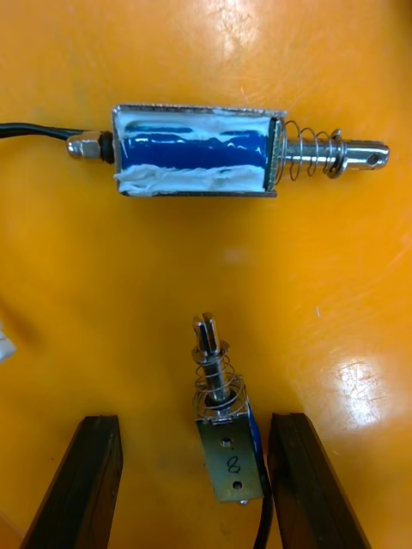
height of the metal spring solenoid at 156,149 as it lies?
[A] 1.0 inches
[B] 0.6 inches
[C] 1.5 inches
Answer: B
